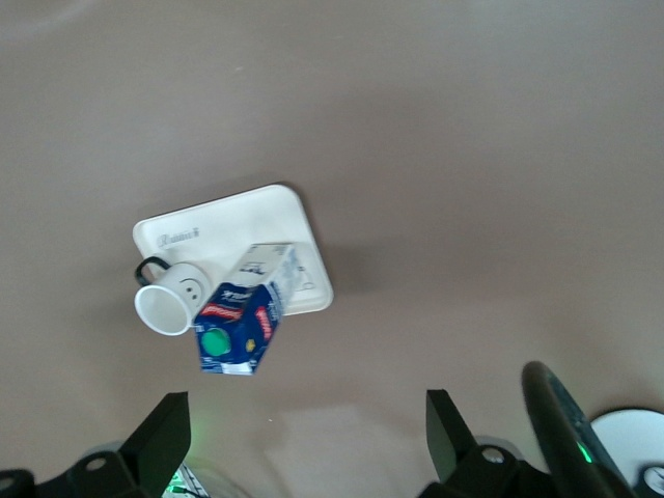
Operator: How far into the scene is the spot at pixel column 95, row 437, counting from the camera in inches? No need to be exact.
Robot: The depth of the spot at pixel column 95, row 437 is 40 inches.
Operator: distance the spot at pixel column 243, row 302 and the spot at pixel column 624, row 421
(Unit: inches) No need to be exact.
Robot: The real-world distance between the spot at pixel column 243, row 302 and the spot at pixel column 624, row 421 is approximately 24 inches.
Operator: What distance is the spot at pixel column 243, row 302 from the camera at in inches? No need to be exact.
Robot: The estimated depth of the spot at pixel column 243, row 302 from the camera is 20 inches.
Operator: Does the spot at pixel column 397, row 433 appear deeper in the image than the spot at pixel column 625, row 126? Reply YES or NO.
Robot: YES.
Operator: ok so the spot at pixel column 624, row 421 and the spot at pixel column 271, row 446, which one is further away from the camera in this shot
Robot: Comparing how far the spot at pixel column 624, row 421 and the spot at pixel column 271, row 446 are from the camera, the farther is the spot at pixel column 271, row 446.
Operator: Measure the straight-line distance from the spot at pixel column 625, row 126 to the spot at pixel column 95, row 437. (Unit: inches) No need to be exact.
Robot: Straight-line distance, the spot at pixel column 625, row 126 to the spot at pixel column 95, row 437: 49 inches.
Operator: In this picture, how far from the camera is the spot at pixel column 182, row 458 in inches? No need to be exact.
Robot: The estimated depth of the spot at pixel column 182, row 458 from the camera is 5 inches.
